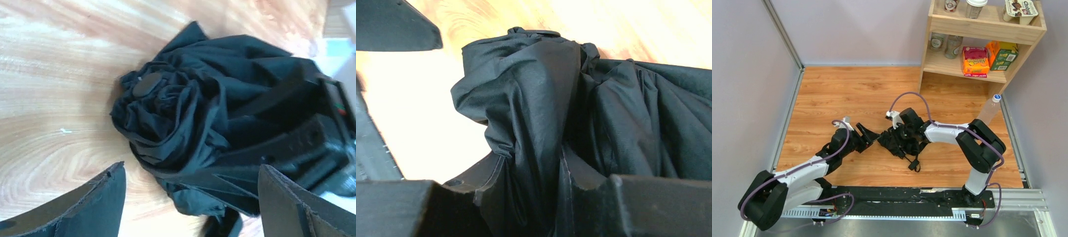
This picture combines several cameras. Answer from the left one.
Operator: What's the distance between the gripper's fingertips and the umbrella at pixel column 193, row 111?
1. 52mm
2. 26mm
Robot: 1.
